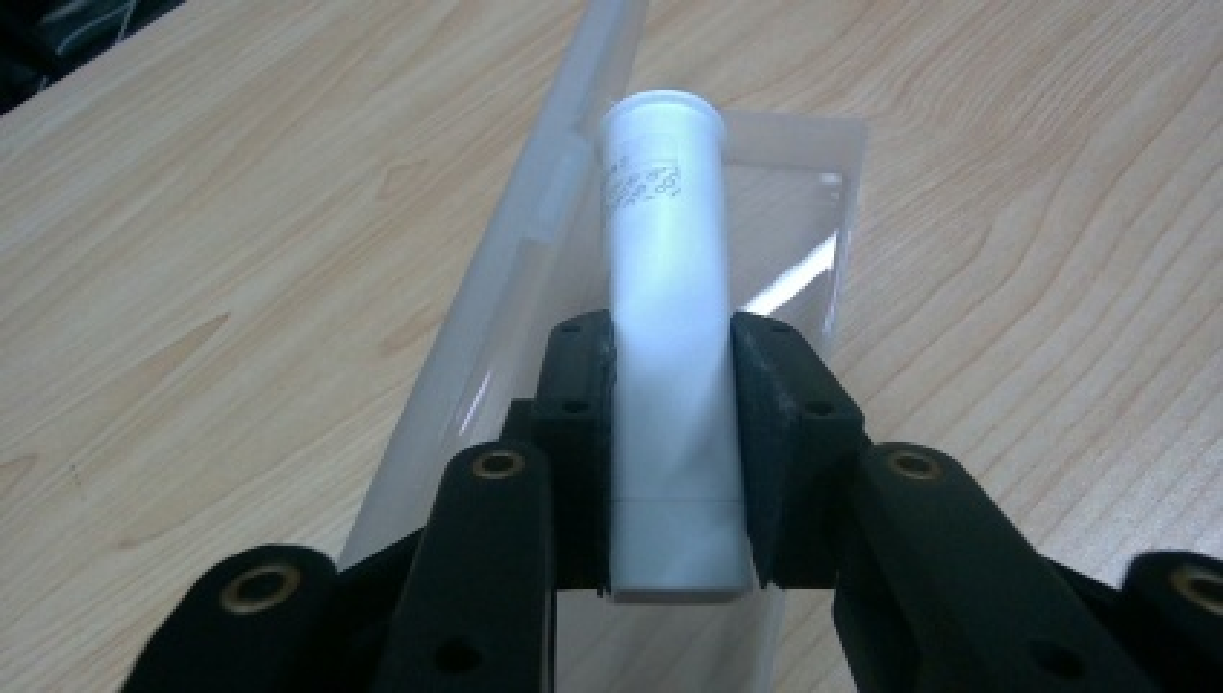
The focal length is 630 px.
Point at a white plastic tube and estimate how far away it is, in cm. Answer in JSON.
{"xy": [682, 561], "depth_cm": 8.6}
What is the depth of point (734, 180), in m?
0.191
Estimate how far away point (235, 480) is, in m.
0.180
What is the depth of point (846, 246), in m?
0.174
